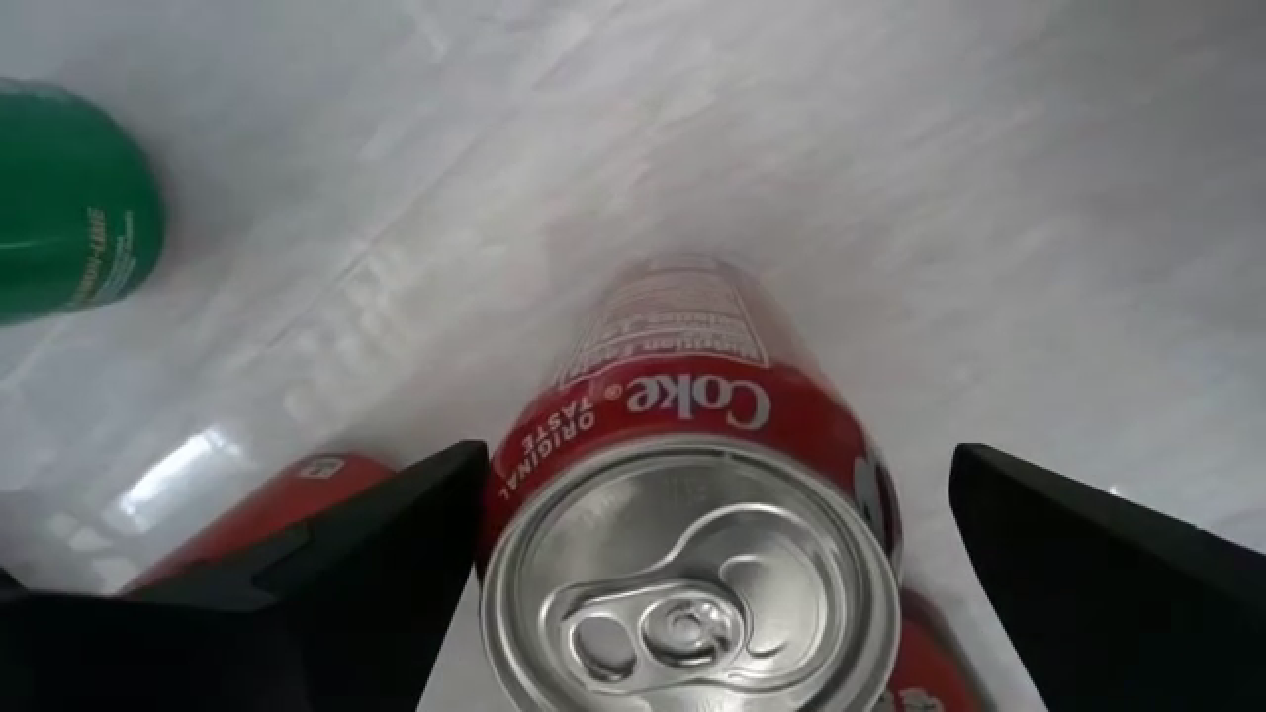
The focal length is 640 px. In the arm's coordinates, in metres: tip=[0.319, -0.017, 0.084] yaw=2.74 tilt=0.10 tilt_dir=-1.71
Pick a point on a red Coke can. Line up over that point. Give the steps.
Red Coke can: pixel (683, 574)
Where the gripper would land: (697, 474)
Error right in the image: about -0.003 m
Error up in the image: about -0.001 m
Image right, in the arm's axes = (cos(yaw), sin(yaw)) = (cos(2.74), sin(2.74)) = (-0.920, 0.391)
Image up, in the arm's axes = (-sin(yaw), cos(yaw)) = (-0.391, -0.920)
Move = error right * image right + error up * image up = -0.003 * (-0.920, 0.391) + (-0.001) * (-0.391, -0.920) = (0.003, 0.000) m
Goal = tip + move = (0.319, -0.017) + (0.003, 0.000) = (0.322, -0.017) m
Length of the move = sqrt(0.003^2 + 0.000^2) = 0.003 m
Lined up before the move (within 0.02 m)? 0.003 < 0.02, so yes
